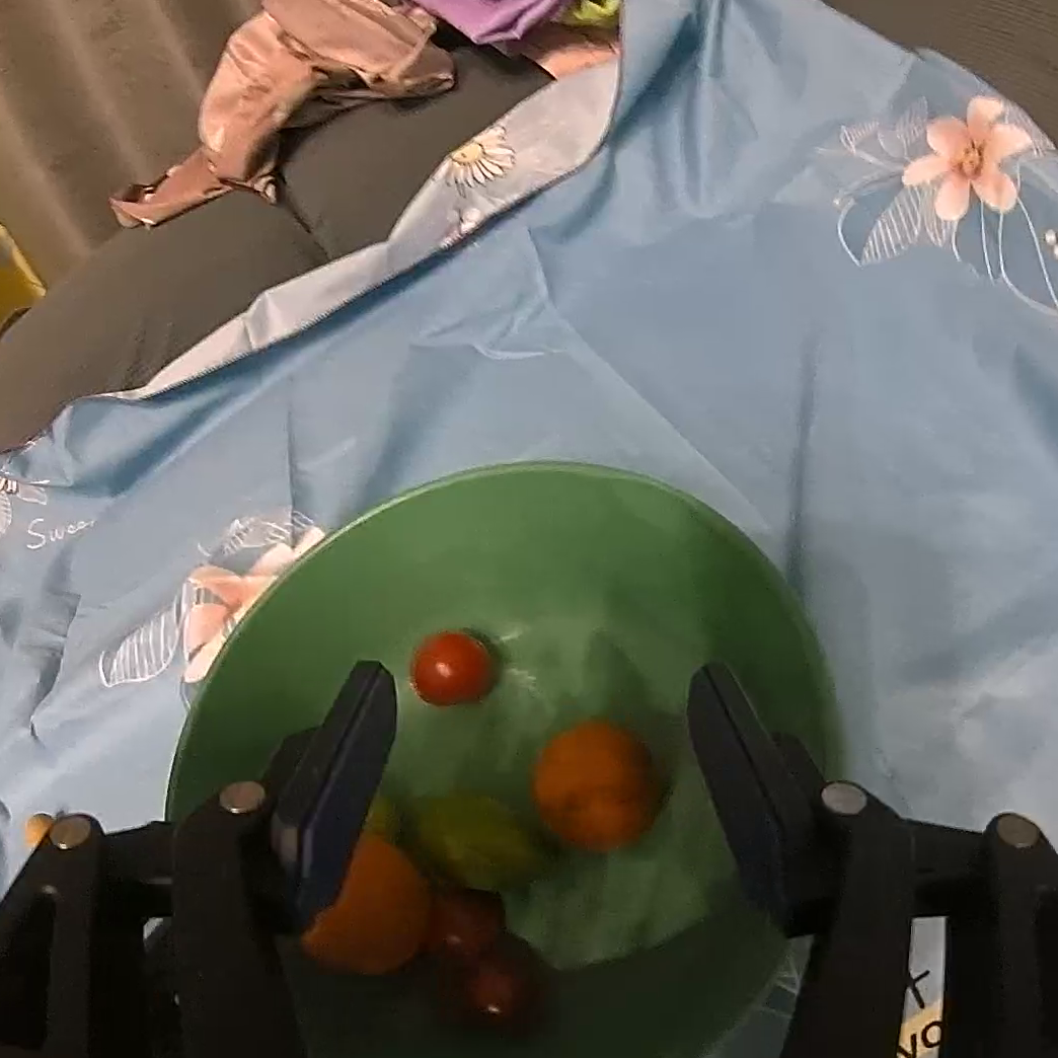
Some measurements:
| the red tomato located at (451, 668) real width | 3.3 cm |
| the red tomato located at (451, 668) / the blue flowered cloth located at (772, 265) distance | 34.7 cm |
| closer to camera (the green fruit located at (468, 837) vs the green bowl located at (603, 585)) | the green fruit |
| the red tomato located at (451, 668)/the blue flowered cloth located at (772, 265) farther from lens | the blue flowered cloth |
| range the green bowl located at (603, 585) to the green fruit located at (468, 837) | 10.0 cm |
